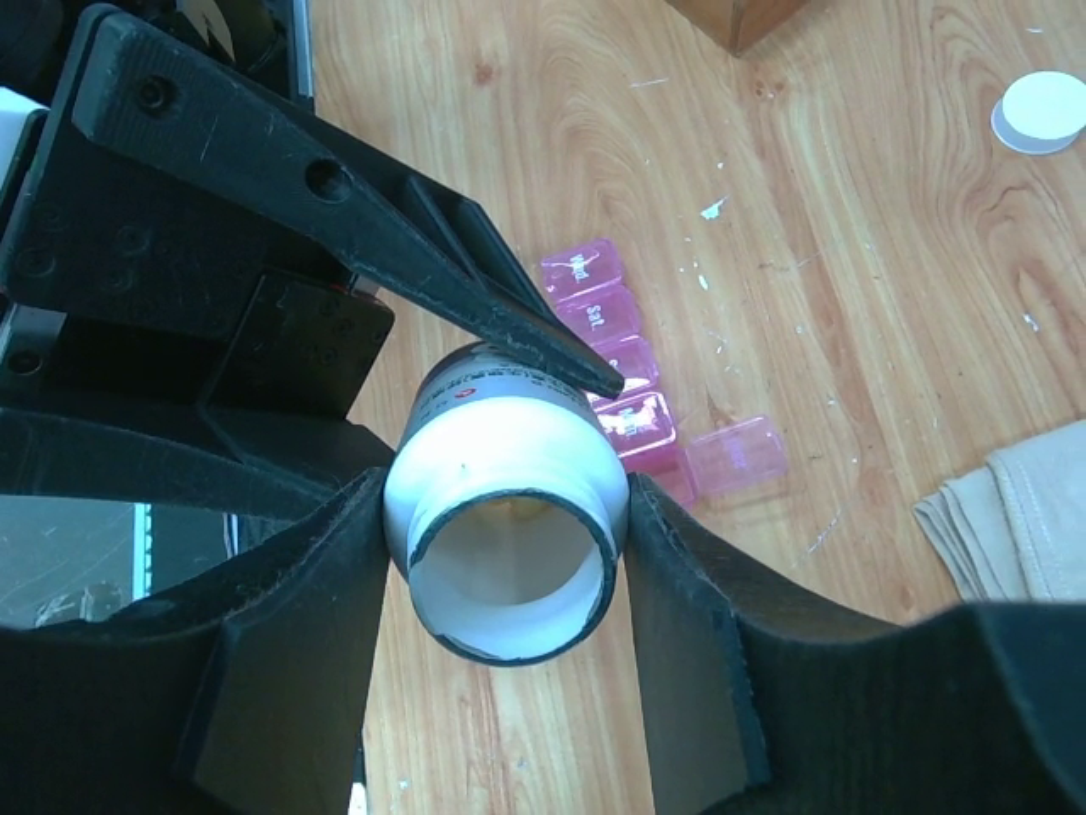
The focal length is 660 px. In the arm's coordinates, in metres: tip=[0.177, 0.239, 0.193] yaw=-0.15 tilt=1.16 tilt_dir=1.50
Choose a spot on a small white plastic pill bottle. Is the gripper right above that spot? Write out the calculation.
Small white plastic pill bottle: pixel (506, 491)
Spot straight below the gripper: (509, 490)
Gap right in the image ~ 0.008 m
Gap up in the image ~ -0.006 m
Image right, in the arm's axes = (cos(yaw), sin(yaw)) = (cos(-0.15), sin(-0.15)) = (0.989, -0.149)
Image up, in the arm's axes = (-sin(yaw), cos(yaw)) = (0.149, 0.989)
Move = gap right * image right + gap up * image up = 0.008 * (0.989, -0.149) + (-0.006) * (0.149, 0.989) = (0.007, -0.007) m
New position = tip + move = (0.177, 0.239) + (0.007, -0.007) = (0.184, 0.232) m
Distance to move = sqrt(0.007**2 + (-0.007)**2) = 0.010 m
Lined up (within 0.02 m)? 0.010 < 0.02, so yes
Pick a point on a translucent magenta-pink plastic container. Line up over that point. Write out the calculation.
Translucent magenta-pink plastic container: pixel (579, 270)
Spot straight below the gripper: (509, 490)
Gap right in the image ~ 0.000 m
Gap up in the image ~ 0.136 m
Image right, in the arm's axes = (cos(yaw), sin(yaw)) = (cos(-0.15), sin(-0.15)) = (0.989, -0.149)
Image up, in the arm's axes = (-sin(yaw), cos(yaw)) = (0.149, 0.989)
Move = gap right * image right + gap up * image up = 0.000 * (0.989, -0.149) + 0.136 * (0.149, 0.989) = (0.020, 0.135) m
New position = tip + move = (0.177, 0.239) + (0.020, 0.135) = (0.197, 0.374) m
Distance to move = sqrt(0.020**2 + 0.135**2) = 0.136 m
Lined up before moving (within 0.02 m)? 0.136 >= 0.02, so no
